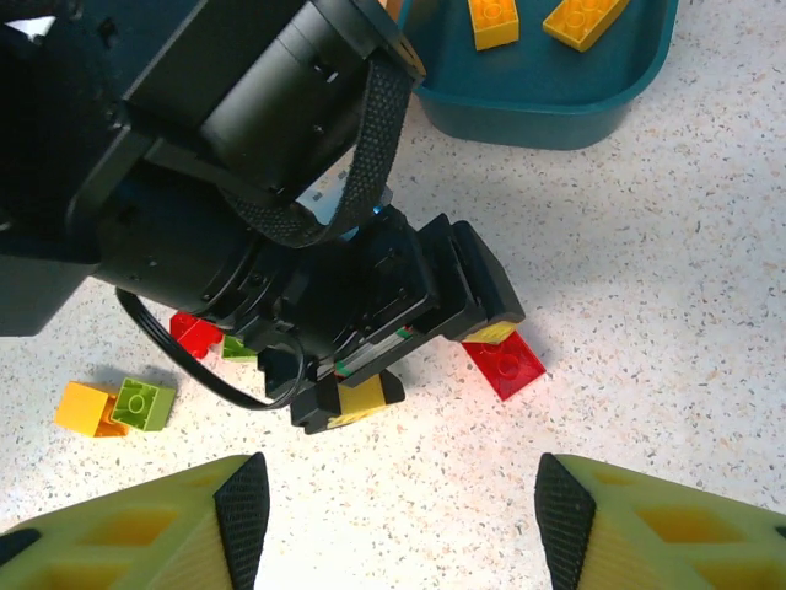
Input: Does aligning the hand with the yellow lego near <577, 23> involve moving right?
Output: yep
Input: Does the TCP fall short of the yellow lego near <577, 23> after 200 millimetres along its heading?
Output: yep
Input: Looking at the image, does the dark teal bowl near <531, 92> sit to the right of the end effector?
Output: yep
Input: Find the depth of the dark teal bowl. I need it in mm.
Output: 346
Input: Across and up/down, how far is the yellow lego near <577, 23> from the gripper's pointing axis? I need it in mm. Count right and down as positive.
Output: (124, -98)
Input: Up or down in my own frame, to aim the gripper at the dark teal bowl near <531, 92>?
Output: up
